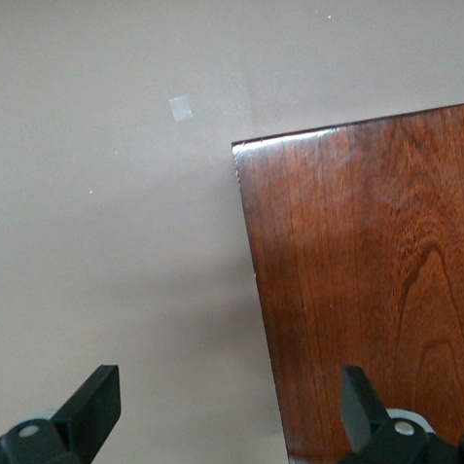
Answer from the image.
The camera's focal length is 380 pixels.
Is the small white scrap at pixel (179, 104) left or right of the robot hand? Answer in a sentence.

With respect to the fingers, the small white scrap at pixel (179, 104) is located on the left.

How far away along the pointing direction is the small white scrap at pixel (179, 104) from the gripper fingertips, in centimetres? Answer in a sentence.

In the gripper's forward direction, the gap from the tips to the small white scrap at pixel (179, 104) measures 35.5 cm.

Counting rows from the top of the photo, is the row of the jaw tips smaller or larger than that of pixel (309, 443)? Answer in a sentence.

The row number is smaller for the jaw tips.

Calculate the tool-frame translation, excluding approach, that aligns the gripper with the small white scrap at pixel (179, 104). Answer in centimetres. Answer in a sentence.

In the gripper's frame, pointing the fingers straight at the small white scrap at pixel (179, 104) calls for a shift of 9.1 cm left and 20.9 cm up.

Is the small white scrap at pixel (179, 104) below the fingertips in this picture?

No.

